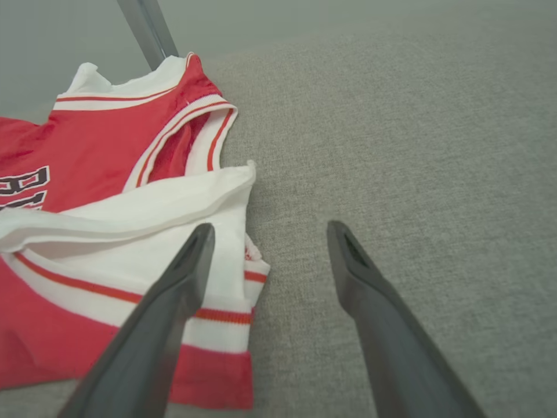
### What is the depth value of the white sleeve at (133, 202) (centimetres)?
14.5 cm

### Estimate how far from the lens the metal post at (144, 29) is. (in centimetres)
57.8 cm

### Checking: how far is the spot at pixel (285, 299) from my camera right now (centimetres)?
12.1 cm

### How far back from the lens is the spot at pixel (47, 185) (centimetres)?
19.3 cm

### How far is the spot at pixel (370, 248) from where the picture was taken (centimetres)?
13.0 cm

